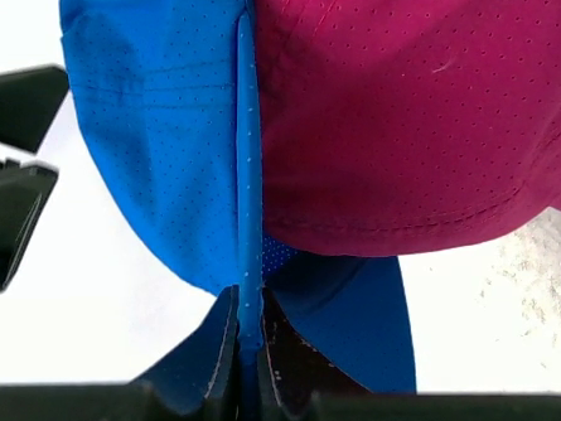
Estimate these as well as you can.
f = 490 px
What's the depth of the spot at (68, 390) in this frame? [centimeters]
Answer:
3.2 centimeters
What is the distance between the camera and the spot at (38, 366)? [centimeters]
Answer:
72.4 centimeters
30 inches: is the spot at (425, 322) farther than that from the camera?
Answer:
no
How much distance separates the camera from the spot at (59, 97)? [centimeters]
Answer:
28.8 centimeters
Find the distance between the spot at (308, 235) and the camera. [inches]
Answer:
6.2 inches
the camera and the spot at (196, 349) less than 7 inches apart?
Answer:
yes
